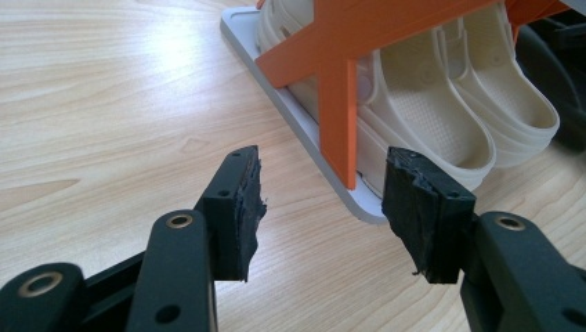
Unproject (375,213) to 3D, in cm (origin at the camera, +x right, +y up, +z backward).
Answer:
(5.9, -3.4, -21.5)

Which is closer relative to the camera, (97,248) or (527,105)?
(97,248)

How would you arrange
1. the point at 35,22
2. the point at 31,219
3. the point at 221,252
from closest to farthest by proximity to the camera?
the point at 221,252 → the point at 31,219 → the point at 35,22

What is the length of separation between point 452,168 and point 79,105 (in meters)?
0.255

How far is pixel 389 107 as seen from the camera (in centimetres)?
19.8

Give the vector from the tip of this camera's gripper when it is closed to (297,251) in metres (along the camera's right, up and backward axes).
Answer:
(-0.007, -0.053, -0.083)

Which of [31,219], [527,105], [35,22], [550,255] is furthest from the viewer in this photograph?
[527,105]

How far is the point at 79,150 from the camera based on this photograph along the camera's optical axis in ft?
0.632

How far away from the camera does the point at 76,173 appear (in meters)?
0.183

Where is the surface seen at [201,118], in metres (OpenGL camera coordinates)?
(-0.072, 0.037, -0.234)

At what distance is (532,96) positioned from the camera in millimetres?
270

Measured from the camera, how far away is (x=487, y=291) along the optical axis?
69 mm

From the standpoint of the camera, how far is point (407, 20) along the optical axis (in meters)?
0.143

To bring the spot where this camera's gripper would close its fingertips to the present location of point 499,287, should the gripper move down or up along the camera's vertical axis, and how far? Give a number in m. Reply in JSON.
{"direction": "down", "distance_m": 0.022}

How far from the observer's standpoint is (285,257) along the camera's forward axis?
0.623 feet

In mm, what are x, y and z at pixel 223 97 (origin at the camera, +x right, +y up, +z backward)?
(-59, 58, -252)

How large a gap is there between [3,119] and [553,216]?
1.475ft

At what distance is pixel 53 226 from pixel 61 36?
0.168 metres

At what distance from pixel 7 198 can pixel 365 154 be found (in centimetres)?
21.8

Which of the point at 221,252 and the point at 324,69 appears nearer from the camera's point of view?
the point at 221,252

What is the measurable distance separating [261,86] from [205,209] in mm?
211

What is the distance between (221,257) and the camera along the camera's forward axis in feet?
0.264

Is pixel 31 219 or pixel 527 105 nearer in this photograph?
pixel 31 219

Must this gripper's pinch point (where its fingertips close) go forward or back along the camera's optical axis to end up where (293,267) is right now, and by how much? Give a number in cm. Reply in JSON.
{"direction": "forward", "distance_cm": 7.6}

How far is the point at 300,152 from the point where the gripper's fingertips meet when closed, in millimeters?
130

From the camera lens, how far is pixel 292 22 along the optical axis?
0.246m

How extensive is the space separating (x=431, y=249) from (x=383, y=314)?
130 millimetres
